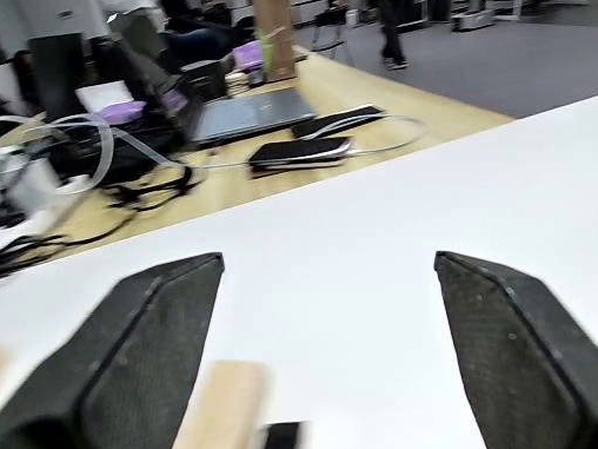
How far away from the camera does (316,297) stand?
28.1 cm

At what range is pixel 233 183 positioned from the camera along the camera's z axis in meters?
0.54

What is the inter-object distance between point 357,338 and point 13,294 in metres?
0.36

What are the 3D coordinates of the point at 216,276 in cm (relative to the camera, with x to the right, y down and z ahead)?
(-2.2, 1.4, 9.9)

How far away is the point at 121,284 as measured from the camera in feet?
0.24

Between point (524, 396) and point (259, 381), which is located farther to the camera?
point (259, 381)

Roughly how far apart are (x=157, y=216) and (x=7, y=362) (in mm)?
235

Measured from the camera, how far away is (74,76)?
0.93 m

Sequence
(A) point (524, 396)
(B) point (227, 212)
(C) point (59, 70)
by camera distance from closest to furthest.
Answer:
(A) point (524, 396) → (B) point (227, 212) → (C) point (59, 70)

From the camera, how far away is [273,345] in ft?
0.82

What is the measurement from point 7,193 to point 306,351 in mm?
469

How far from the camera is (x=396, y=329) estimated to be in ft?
0.78

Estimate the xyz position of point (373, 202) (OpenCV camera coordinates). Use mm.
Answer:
(82, -24, 386)

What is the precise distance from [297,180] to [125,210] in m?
0.25

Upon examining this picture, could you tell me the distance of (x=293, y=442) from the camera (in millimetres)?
191

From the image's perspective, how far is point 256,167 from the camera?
562 mm

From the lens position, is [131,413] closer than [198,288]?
Yes

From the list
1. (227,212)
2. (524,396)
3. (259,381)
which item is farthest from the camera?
(227,212)

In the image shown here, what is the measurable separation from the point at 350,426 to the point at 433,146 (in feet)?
1.34

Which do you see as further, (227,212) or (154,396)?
(227,212)

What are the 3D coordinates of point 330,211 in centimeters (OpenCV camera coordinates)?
(3.4, -1.4, 38.9)

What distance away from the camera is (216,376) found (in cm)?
24.0

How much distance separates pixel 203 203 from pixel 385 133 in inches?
12.00
